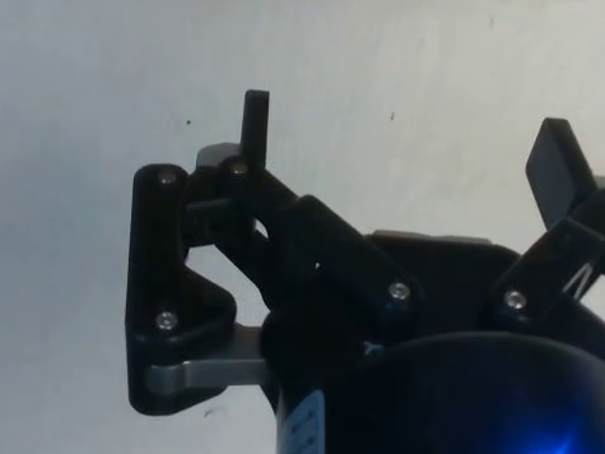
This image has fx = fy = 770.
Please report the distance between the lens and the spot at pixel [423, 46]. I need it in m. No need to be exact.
The camera is 0.43 m from the spot at pixel [423, 46].

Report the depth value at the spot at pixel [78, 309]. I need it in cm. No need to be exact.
51 cm.

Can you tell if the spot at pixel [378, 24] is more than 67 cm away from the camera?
No

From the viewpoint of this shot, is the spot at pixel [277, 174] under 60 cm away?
Yes

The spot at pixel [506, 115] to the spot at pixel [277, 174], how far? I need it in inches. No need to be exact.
Straight line: 5 in.

